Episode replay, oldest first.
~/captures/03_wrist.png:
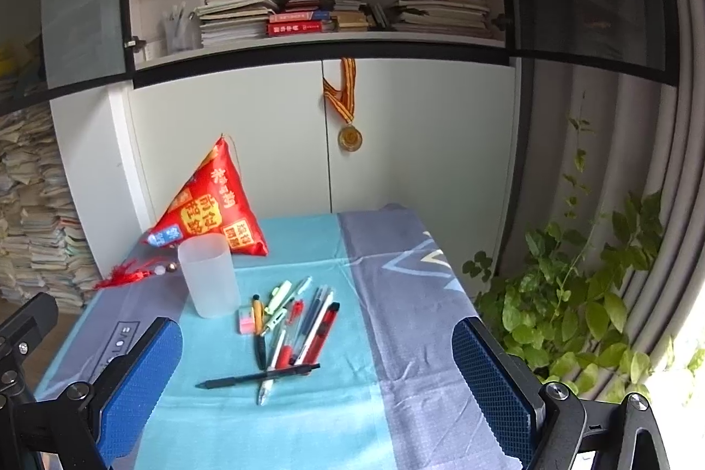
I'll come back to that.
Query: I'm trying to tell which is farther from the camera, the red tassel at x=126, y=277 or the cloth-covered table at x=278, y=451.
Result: the red tassel
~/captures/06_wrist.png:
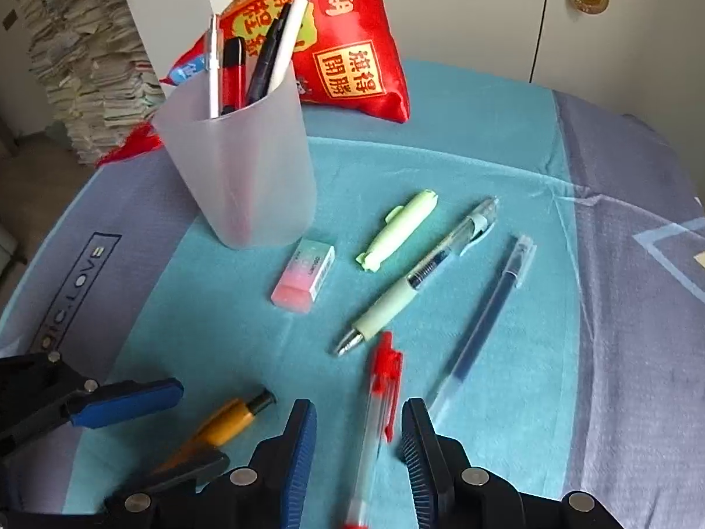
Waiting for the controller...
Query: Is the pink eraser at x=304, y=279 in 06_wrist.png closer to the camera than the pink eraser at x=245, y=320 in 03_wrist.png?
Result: yes
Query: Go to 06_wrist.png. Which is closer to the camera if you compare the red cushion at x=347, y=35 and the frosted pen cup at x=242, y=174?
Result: the frosted pen cup
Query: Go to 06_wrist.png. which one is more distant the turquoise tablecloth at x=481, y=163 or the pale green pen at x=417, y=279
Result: the turquoise tablecloth
